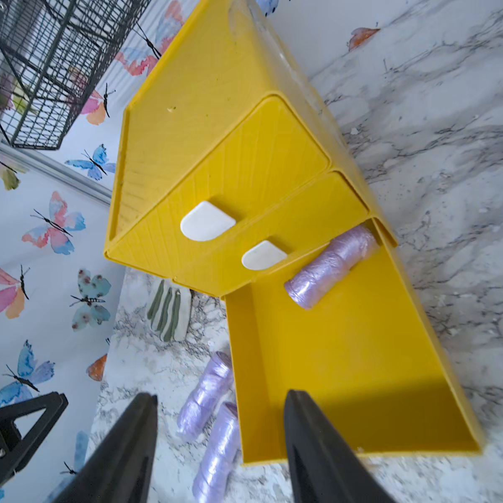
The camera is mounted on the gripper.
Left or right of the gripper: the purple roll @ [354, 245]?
right
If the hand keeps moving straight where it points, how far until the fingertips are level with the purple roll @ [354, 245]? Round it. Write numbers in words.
nineteen centimetres
